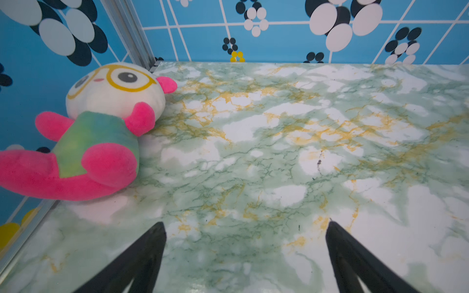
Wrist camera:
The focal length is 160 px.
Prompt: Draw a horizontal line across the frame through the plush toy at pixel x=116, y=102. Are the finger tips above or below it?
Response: below

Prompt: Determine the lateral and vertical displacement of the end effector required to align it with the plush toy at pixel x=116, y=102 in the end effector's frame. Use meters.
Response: 0.156 to the left, 0.032 up

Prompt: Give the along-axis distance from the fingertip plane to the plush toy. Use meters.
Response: 0.138

